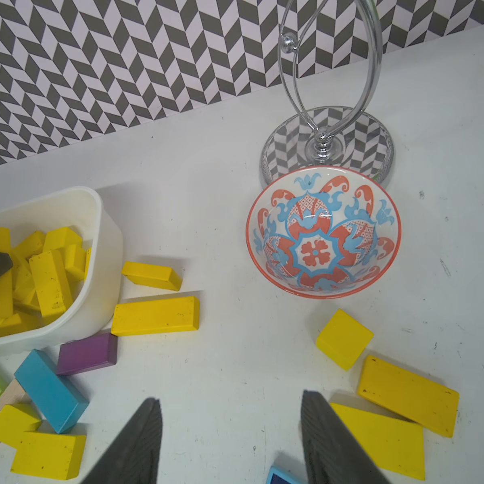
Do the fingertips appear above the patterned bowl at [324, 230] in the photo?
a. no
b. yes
a
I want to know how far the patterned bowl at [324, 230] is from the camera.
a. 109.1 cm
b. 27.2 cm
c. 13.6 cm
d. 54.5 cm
b
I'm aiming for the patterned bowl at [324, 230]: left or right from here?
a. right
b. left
a
